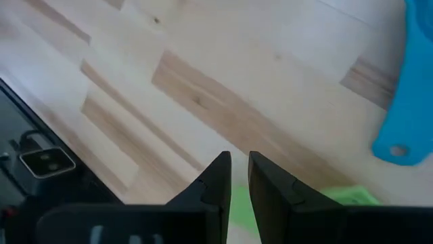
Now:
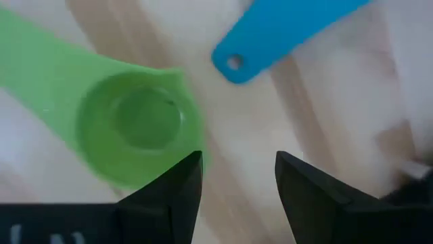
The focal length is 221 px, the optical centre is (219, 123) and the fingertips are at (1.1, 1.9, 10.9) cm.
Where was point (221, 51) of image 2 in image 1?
[381, 144]
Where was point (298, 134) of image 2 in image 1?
out of view
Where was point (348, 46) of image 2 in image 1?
out of view
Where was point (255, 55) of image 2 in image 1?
[417, 144]
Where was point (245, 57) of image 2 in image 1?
[408, 145]
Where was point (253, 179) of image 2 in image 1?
out of view
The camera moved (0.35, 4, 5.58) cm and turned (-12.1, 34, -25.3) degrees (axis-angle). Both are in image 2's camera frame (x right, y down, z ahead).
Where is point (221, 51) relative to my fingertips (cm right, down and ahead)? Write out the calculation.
In image 1: (381, 144)
Lens distortion: small
With the camera's turn undone = (381, 144) rotated by (12.1, -34, 25.3) degrees = (220, 126)
Disparity in y = 126 - 51 = 75 px
Pixels from centre = 126 - 123 = 3 px
Depth = (focal length · move down - pixels from centre · move ahead) / disparity = (221 · 4 - 3 · 5.58) / 75 = (884 - 16.74) / 75 = 867.26 / 75 = 11.6 cm
Right of the camera = (x - centre x) · depth / focal length = (221 - 219) · 11.6 / 221 = 0.1 cm
Down from the camera = (y - centre y) · depth / focal length = (51 - 123) · 11.6 / 221 = -3.8 cm
From the fingertips = (right, down, depth) - fingertips = (0.1, -3.8, 11.6) - (1.1, 1.9, 10.9) = (-1.0, -5.7, 0.7) cm
Between the fingers? no
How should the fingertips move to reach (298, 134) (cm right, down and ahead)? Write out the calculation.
In image 1: out of view, so can't triangulate
Depth ≈ 15.1 cm
Right of the camera = (x - centre x) · depth / focal length = (298 - 219) · 15.1 / 221 = 5.4 cm
Down from the camera = (y - centre y) · depth / focal length = (134 - 123) · 15.1 / 221 = 0.8 cm
From the fingertips = (right, down, depth) - fingertips = (5.4, 0.8, 15.1) - (1.1, 1.9, 10.9) = (4.3, -1.1, 4.2) cm
Between the fingers? no
